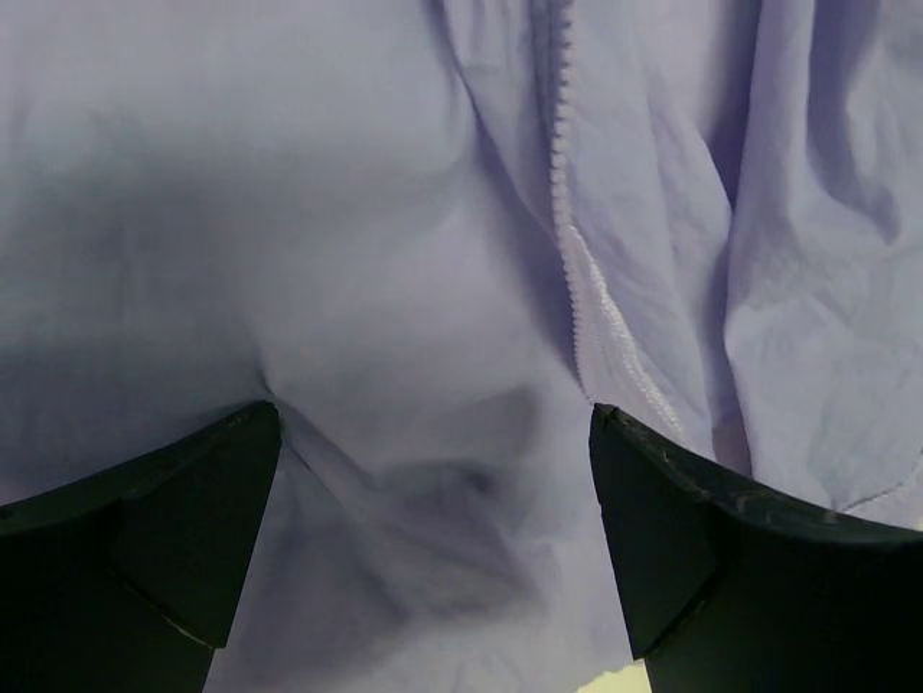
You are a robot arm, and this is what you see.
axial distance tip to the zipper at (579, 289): 1.4 inches
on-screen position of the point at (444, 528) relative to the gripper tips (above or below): below
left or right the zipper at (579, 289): right
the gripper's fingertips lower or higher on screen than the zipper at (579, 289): lower
